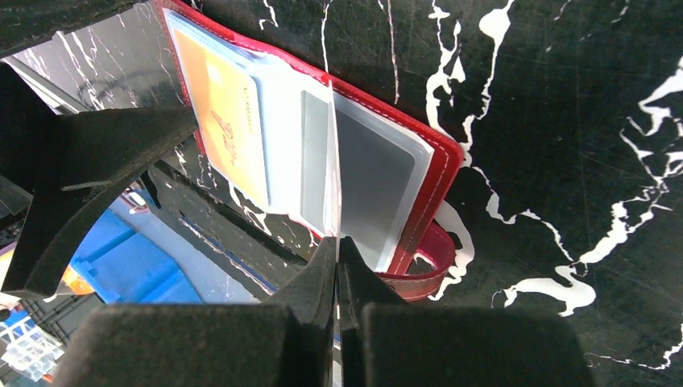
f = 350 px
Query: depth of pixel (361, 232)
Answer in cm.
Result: 16 centimetres.
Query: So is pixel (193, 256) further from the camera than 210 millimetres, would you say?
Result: Yes.
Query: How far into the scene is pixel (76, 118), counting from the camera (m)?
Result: 0.19 metres.
